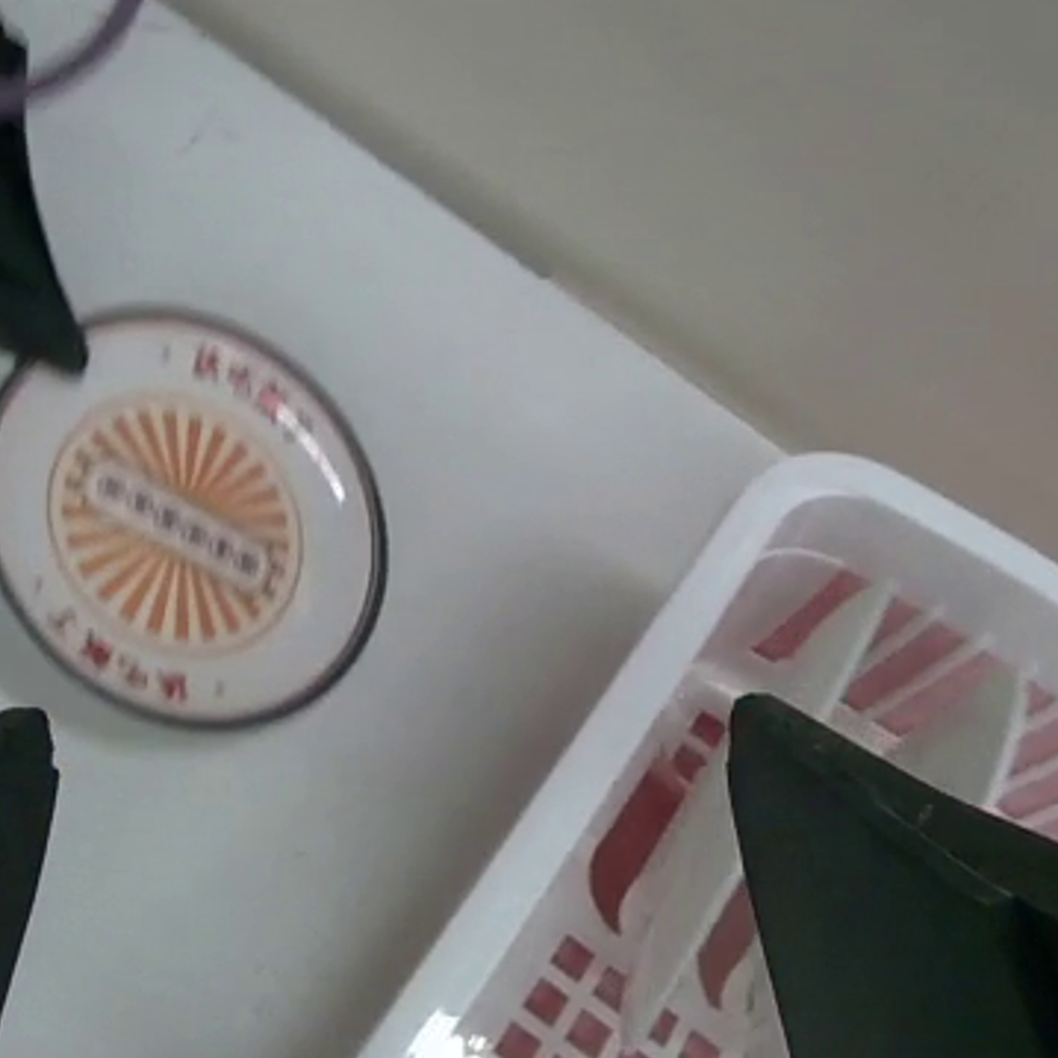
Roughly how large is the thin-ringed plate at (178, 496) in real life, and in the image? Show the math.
True size ≈ 16.1 cm
Edge pixels: (87, 372), (303, 706)
Apparent size = √((303 − 87)² + (706 − 372)²) = 398 px
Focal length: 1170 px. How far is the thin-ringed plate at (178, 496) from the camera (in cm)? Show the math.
Distance = focal length × true size / apparent size = 1170 × 16.1 / 398 = 47.3 cm
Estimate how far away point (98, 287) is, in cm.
54.8
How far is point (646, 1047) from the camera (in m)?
0.43
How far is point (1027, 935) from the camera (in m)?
0.08
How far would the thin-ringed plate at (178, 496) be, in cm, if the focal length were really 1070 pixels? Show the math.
Distance = focal length × true size / apparent size = 1070 × 16.1 / 398 = 43.3 cm
